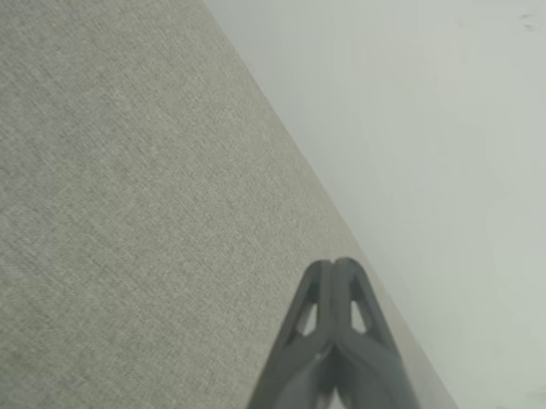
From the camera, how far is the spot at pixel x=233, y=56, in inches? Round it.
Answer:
roughly 16 in
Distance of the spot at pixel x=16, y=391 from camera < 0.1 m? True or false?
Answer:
false
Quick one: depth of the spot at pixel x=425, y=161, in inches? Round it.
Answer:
roughly 24 in
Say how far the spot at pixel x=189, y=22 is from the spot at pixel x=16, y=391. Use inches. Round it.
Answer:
roughly 11 in
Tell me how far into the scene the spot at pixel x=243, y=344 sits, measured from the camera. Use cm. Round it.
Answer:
roughly 25 cm
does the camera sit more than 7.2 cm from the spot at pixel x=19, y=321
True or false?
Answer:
true
